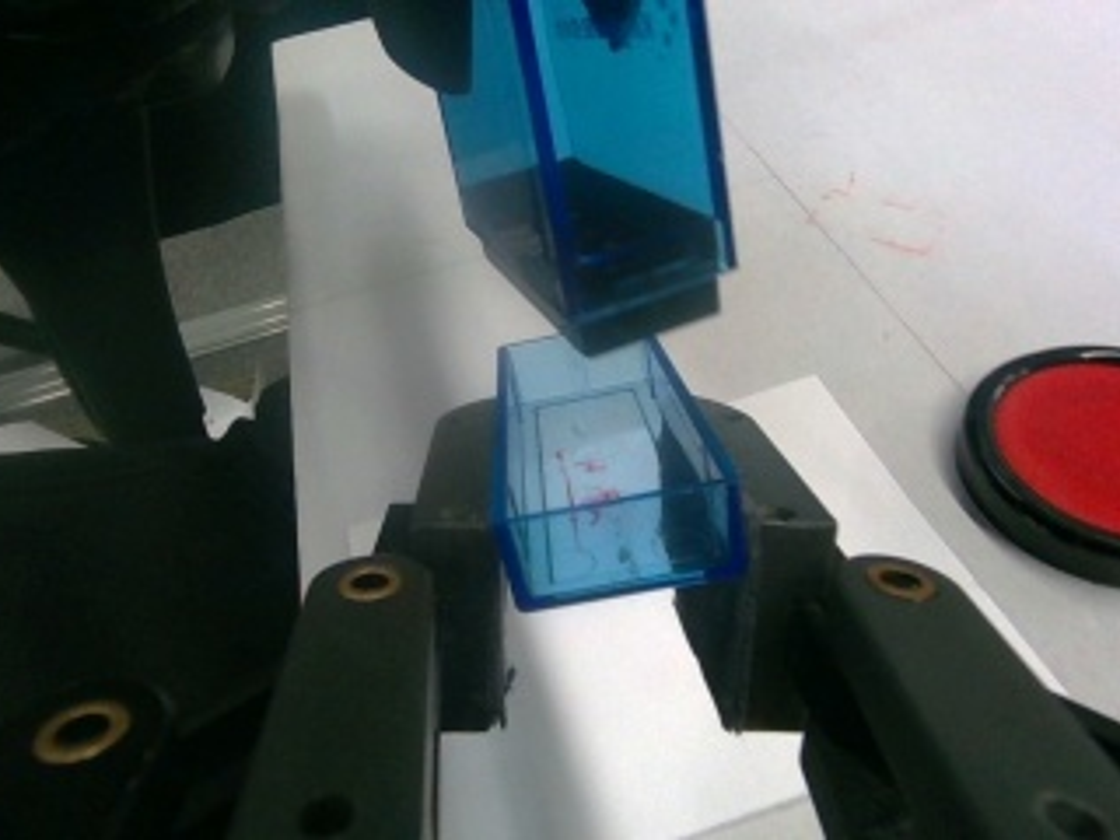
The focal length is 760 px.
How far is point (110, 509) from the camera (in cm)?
25.4
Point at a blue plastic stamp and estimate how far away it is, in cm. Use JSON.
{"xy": [617, 516], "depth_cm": 7.6}
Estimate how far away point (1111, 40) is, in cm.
32.3
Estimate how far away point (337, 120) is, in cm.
37.9
